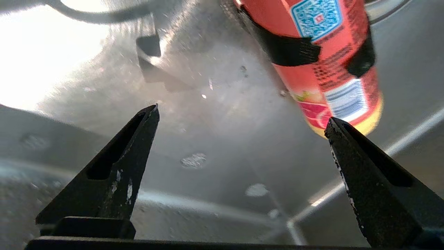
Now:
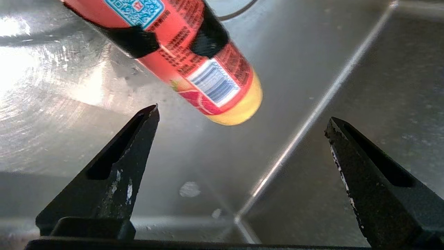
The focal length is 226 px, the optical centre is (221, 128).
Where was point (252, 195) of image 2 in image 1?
[311, 204]
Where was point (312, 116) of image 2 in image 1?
[402, 140]
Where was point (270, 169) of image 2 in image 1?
[337, 183]
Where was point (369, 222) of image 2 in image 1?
on the gripper
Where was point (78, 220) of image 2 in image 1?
on the gripper
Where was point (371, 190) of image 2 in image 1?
on the gripper
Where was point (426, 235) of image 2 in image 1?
on the gripper
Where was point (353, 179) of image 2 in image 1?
on the gripper
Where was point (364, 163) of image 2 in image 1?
on the gripper
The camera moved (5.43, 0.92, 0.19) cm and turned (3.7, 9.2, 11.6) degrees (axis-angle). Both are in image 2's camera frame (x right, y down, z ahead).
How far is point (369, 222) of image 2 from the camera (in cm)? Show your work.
In image 1: it moves with the camera, so can't triangulate
Depth by eye ≈ 8.4 cm
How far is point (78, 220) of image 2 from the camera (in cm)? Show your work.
In image 1: it moves with the camera, so can't triangulate
Depth by eye ≈ 6.1 cm
